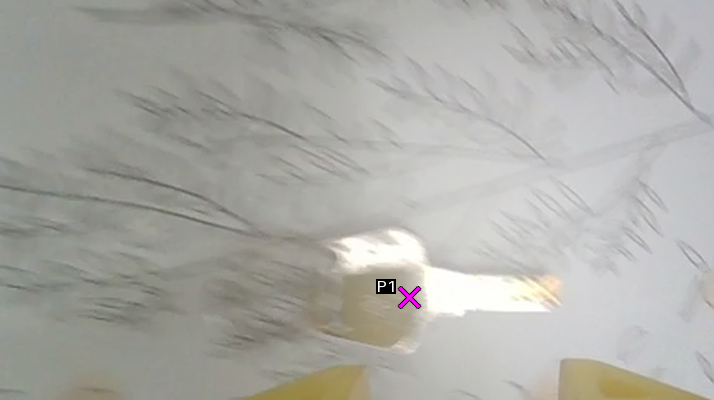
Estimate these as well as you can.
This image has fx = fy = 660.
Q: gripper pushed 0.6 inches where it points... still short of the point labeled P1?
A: yep
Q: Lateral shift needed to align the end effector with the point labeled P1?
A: left: 0.4 inches
